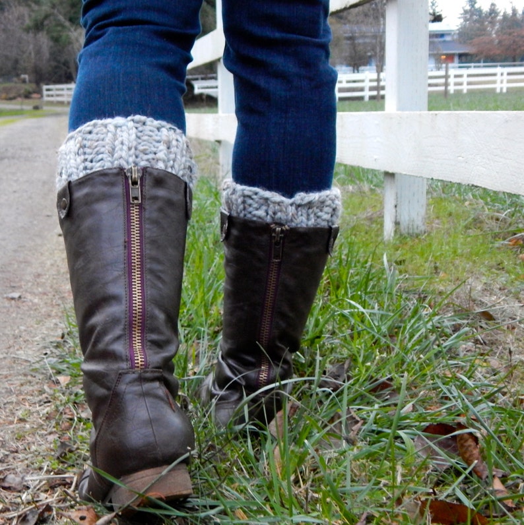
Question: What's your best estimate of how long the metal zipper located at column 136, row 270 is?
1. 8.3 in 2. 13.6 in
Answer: 1. 8.3 in

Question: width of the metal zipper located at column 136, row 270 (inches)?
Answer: 0.6 in

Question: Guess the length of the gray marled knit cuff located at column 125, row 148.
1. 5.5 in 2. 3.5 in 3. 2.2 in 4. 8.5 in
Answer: 1. 5.5 in

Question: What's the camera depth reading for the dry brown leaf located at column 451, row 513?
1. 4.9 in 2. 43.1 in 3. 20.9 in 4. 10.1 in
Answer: 2. 43.1 in

